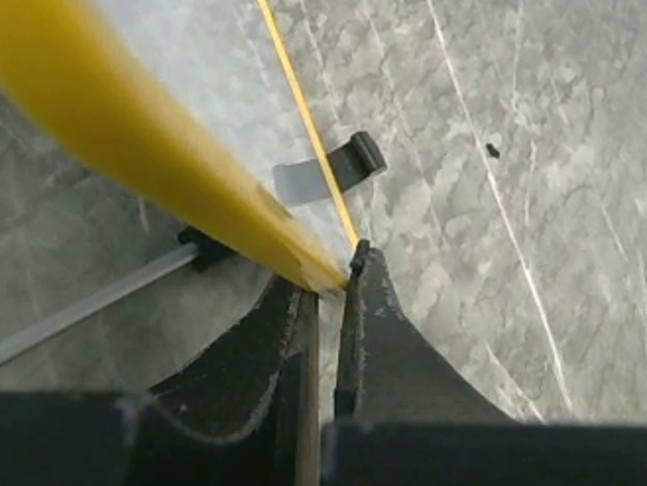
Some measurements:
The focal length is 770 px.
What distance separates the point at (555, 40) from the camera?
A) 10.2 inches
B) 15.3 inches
B
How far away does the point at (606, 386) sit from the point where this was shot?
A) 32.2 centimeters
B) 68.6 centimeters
A
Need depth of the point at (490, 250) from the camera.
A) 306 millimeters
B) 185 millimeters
A
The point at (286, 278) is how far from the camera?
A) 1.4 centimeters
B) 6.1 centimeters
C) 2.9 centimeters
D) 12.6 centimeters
D
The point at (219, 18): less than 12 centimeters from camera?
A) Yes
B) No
B
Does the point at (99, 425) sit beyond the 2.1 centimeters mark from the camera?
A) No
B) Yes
B
